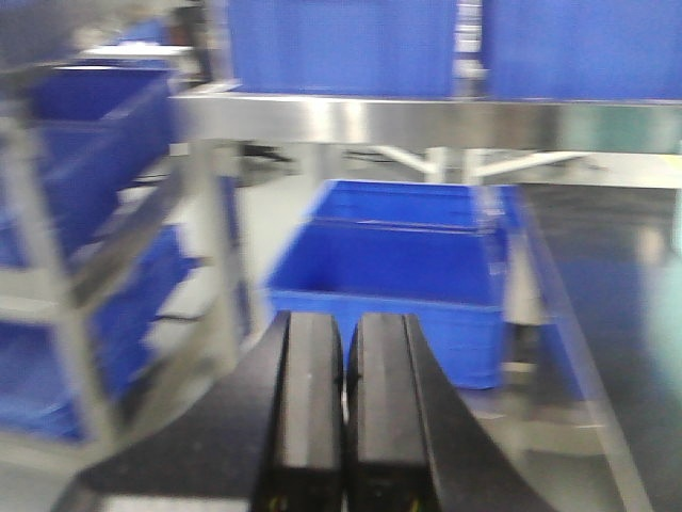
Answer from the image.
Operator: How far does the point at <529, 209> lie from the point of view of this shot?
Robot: 77.1 centimetres.
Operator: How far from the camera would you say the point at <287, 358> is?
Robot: 9.5 centimetres.
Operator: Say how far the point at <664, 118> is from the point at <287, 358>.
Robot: 65.8 centimetres.
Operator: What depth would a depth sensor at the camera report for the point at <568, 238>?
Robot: 66.2 centimetres.
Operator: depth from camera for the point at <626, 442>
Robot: 35.2 centimetres.
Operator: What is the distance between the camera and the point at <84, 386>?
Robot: 100.9 centimetres.
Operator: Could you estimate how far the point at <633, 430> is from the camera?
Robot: 35.9 centimetres.
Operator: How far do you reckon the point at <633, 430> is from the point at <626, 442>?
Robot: 1.3 centimetres.
